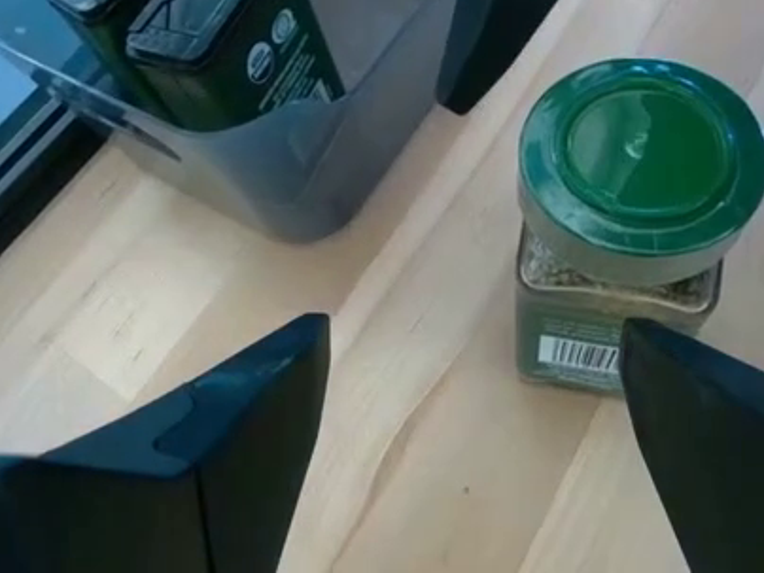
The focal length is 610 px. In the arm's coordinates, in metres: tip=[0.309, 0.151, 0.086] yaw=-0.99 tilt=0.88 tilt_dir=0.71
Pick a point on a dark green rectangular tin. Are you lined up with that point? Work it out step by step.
Dark green rectangular tin: at (225, 42)
Where the gripper would land if it went straight down: (495, 452)
Gap right in the image ≈ -0.070 m
Gap up in the image ≈ 0.105 m
Image right, in the arm's axes = (cos(yaw), sin(yaw)) = (cos(-0.99), sin(-0.99)) = (0.549, -0.836)
Image up, in the arm's axes = (-sin(yaw), cos(yaw)) = (0.836, 0.549)
Move = gap right × image right + gap up × image up = -0.070 × (0.549, -0.836) + 0.105 × (0.836, 0.549) = (0.049, 0.116) m
New position = tip + move = (0.309, 0.151) + (0.049, 0.116) = (0.358, 0.267) m
Distance to move = √(0.049² + 0.116²) = 0.126 m
Lined up (within 0.02 m)? 0.126 ≥ 0.02, so no
